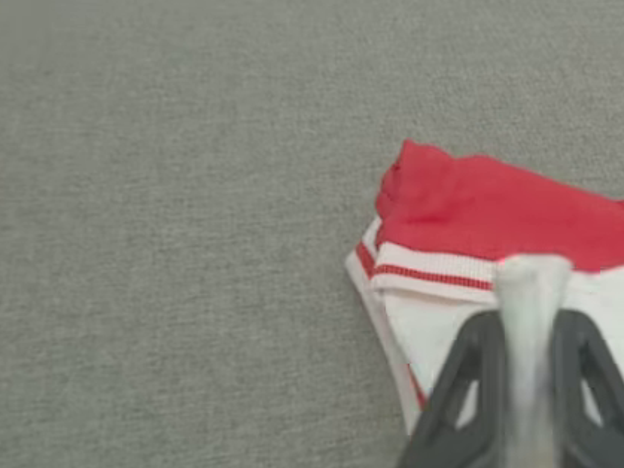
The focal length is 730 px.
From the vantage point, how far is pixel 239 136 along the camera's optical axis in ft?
0.916

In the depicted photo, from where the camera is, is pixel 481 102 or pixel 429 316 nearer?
pixel 429 316

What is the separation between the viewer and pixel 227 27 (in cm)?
34.1

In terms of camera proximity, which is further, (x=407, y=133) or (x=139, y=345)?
(x=407, y=133)

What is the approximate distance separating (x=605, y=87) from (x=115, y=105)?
184 mm

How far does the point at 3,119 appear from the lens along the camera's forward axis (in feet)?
0.987

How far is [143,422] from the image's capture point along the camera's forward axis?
0.670 feet

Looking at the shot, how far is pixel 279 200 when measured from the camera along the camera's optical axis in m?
0.253

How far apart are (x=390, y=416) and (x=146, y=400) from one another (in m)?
0.063

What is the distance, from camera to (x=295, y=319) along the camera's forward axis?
0.218 meters

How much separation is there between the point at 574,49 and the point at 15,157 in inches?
8.33

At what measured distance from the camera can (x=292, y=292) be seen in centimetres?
22.5

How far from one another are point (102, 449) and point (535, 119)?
177 millimetres

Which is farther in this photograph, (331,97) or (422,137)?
(331,97)

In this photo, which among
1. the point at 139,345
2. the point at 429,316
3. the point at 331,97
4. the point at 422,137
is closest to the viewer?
the point at 429,316

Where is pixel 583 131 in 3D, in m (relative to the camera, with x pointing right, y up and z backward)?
(0.098, 0.039, -0.260)

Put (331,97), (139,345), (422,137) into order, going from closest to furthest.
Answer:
(139,345) → (422,137) → (331,97)

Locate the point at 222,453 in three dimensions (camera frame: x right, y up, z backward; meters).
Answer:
(-0.021, -0.055, -0.194)

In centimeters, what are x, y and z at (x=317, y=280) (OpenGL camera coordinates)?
(0.2, -1.4, -22.7)

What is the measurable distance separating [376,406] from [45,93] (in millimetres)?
186

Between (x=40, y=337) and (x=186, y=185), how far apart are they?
0.065m

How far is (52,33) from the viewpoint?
0.349 m

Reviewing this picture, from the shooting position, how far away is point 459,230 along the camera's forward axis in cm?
20.7
